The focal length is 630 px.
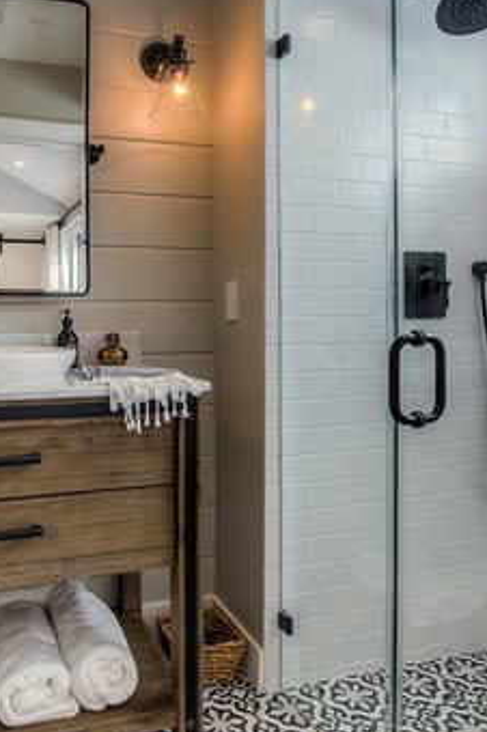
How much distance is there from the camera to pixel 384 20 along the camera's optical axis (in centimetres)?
153

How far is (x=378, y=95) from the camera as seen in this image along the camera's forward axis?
1.59 metres

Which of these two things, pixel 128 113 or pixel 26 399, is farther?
pixel 128 113

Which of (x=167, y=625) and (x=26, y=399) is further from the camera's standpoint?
(x=167, y=625)

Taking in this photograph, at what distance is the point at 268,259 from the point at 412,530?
0.81 meters

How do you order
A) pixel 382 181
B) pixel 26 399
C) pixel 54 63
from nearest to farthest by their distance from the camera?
pixel 26 399 < pixel 382 181 < pixel 54 63

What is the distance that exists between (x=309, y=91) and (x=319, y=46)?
122 mm

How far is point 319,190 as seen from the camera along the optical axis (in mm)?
1791

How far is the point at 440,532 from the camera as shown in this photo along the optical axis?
5.20 feet

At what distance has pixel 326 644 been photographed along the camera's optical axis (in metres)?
1.81

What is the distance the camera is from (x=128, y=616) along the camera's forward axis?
2022 mm

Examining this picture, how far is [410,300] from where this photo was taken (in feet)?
5.00

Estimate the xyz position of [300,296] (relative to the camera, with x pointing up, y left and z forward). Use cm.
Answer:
(20, -16, 183)

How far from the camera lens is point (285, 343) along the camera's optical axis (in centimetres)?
185

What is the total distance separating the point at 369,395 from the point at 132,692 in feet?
3.11

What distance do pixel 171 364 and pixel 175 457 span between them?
0.65m

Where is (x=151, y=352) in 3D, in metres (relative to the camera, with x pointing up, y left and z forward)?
(0.05, 0.31, 2.09)

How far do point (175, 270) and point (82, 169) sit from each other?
0.45 metres

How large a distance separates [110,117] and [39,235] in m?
0.46

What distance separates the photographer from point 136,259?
6.74 ft

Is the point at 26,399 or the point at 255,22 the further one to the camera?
the point at 255,22

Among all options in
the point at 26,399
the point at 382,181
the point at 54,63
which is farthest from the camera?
the point at 54,63

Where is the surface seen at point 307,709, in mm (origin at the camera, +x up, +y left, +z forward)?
(-955, -168, 1821)
